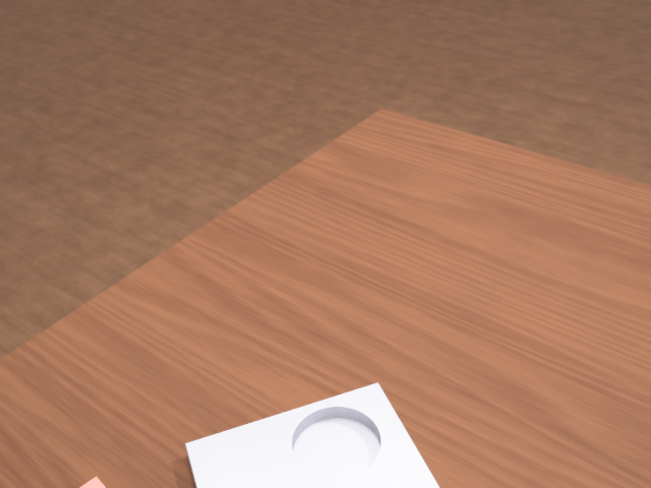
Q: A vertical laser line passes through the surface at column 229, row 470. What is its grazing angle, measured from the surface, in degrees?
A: 90°
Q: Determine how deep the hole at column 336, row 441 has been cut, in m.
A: 0.008 m
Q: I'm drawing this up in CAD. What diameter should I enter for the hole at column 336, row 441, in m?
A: 0.043 m
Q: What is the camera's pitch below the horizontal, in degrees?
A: 36°
